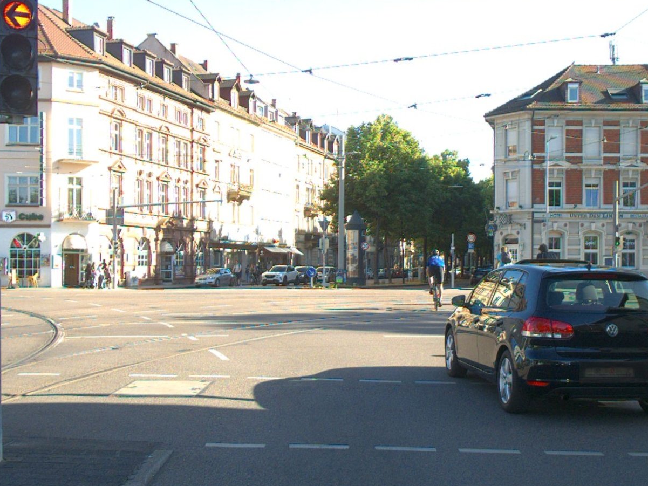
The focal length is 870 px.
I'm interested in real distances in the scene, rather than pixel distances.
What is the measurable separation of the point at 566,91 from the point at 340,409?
53.0m

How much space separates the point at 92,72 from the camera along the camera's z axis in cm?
5924

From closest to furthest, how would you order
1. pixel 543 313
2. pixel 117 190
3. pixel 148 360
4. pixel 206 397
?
1. pixel 543 313
2. pixel 206 397
3. pixel 148 360
4. pixel 117 190

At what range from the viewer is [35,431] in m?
7.36

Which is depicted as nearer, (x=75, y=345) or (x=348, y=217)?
(x=75, y=345)

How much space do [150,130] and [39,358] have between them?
5592 centimetres

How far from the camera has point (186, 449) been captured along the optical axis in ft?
22.6

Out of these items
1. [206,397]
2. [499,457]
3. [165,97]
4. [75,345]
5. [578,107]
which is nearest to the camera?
[499,457]

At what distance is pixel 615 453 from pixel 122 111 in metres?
58.7

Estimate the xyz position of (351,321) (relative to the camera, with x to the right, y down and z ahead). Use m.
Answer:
(0.62, 1.71, 19.73)

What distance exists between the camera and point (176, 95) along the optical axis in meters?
70.3

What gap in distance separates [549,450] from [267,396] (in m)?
3.16

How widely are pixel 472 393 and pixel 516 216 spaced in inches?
1962

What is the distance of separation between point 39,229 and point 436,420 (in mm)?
53346

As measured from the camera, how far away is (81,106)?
5869 centimetres

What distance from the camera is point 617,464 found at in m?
6.68

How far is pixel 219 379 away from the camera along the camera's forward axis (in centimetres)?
1048

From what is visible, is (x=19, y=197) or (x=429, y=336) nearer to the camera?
(x=429, y=336)

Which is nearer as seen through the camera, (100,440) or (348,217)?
(100,440)

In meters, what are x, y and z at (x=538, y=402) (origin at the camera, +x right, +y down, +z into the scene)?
(2.05, 1.45, 8.26)

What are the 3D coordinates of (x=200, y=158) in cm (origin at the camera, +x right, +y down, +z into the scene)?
(-1049, -685, 7471)

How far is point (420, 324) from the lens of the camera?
19168 millimetres

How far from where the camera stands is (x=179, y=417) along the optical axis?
8001 mm
